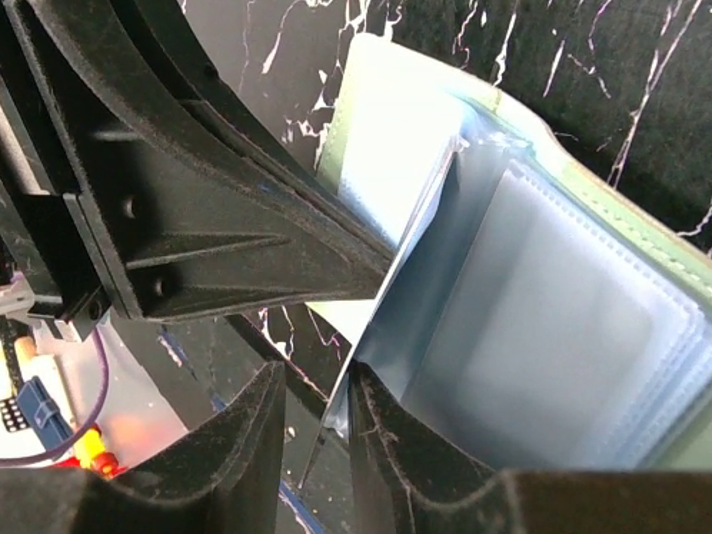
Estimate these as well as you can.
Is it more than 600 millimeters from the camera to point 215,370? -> No
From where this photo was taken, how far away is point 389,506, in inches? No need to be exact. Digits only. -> 3
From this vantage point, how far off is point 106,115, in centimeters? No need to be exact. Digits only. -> 14
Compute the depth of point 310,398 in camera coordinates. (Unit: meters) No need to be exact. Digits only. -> 0.26
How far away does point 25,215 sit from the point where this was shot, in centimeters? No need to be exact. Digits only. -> 14
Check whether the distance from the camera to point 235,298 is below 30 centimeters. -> Yes
